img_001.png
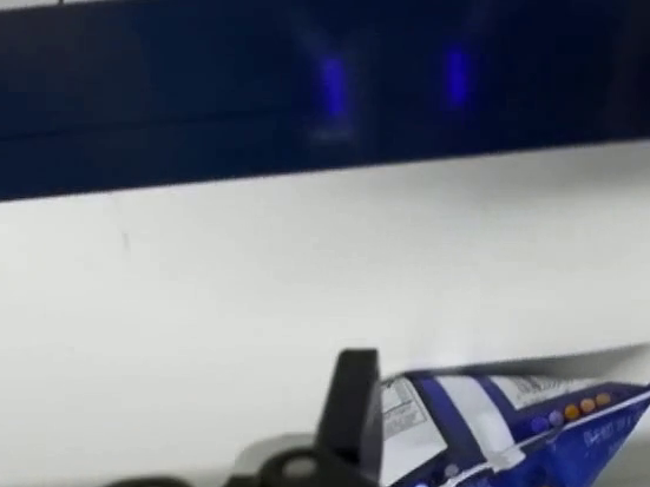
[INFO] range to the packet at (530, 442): 11.9 inches.
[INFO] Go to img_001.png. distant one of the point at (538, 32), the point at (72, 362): The point at (72, 362).
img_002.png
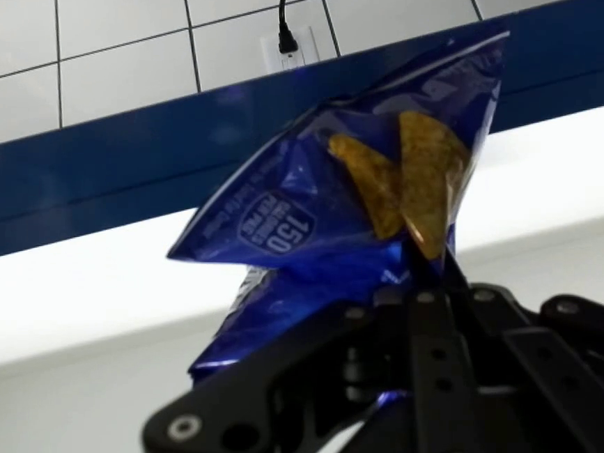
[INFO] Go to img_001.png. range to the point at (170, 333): 12.4 inches.
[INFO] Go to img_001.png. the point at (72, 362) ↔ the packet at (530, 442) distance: 6.8 inches.
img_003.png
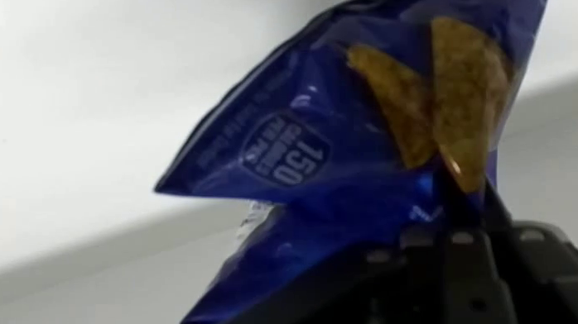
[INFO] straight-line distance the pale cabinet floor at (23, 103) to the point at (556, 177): 13.4 inches.
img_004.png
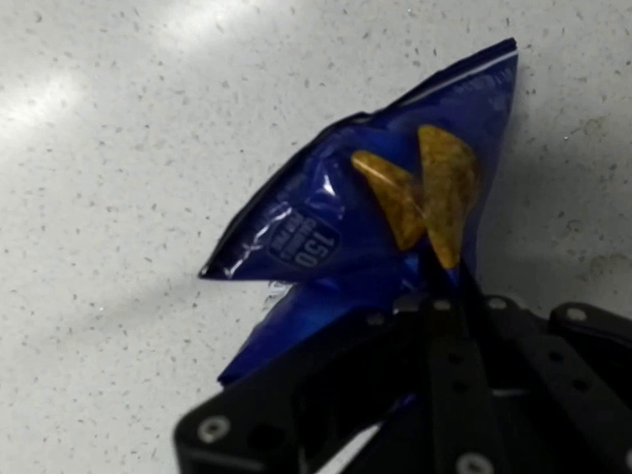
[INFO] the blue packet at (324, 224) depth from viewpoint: 5.7 inches.
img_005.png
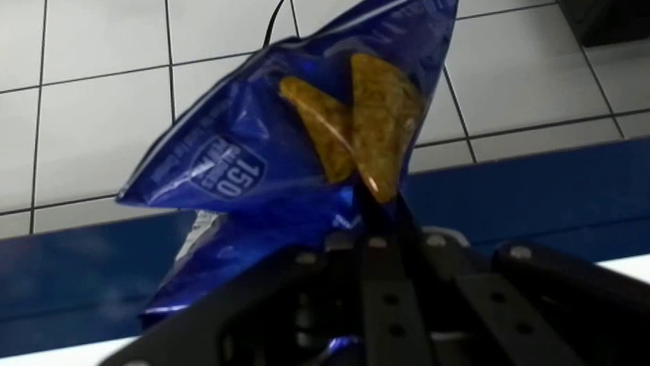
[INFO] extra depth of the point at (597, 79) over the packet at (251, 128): 24.8 inches.
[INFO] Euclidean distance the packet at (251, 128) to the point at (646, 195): 11.5 inches.
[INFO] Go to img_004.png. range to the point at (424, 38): 7.5 inches.
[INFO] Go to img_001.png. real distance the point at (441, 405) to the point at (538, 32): 5.7 inches.
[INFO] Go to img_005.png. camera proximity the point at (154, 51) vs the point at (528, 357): The point at (528, 357).
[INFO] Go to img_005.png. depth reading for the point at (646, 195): 13.2 inches.
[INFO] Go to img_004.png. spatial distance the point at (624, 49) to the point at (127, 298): 9.7 inches.
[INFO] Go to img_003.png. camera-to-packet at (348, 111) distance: 5.7 inches.
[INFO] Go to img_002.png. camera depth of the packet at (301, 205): 5.7 inches.
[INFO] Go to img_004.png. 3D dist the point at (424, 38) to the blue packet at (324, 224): 3.9 inches.
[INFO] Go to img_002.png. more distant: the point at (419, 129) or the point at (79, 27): The point at (79, 27).
